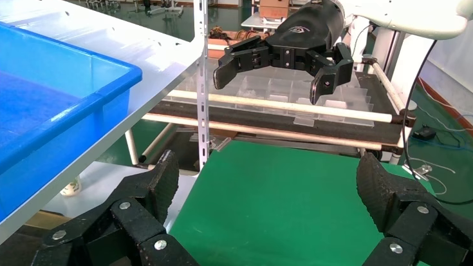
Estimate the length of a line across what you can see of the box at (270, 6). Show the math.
Physical size ≈ 28.1 cm
Edge pixels: (259, 6), (288, 7)
Size in the image = √((288 - 259)² + (7 - 6)²) = 29 px
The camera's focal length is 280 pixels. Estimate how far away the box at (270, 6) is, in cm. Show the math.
Depth = focal length · physical size / size in the image = 280 · 28.1 / 29 = 271.3 cm
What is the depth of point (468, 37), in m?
2.613
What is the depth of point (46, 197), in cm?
26.0
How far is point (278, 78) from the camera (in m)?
1.137
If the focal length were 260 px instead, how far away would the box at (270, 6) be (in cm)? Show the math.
Depth = focal length · physical size / size in the image = 260 · 28.1 / 29 = 251.9 cm
